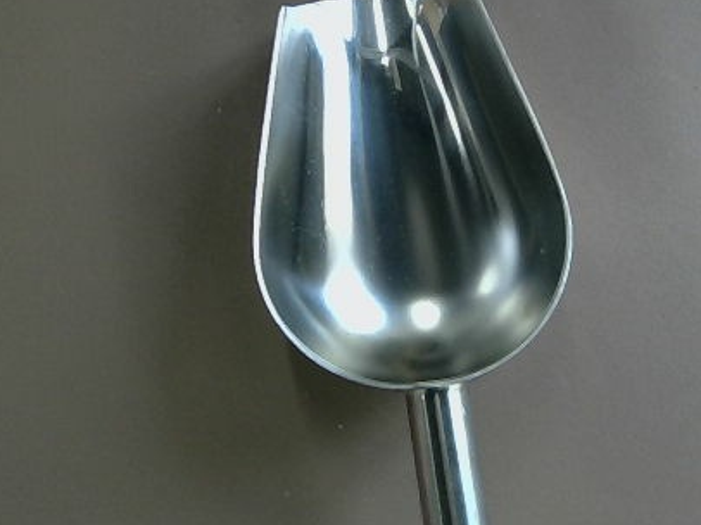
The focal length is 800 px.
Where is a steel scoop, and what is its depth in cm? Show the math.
Pixel: (411, 221)
Opposite edges: (263, 290), (560, 290)
Size in the image = 560 - 263 = 297 px
Physical size: about 8.9 cm
Distance from the camera = focal length * physical size / size in the image = 800 * 8.9 / 297 = 24.0 cm
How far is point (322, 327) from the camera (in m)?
0.24
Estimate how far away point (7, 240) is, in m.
0.29
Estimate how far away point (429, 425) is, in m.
0.23
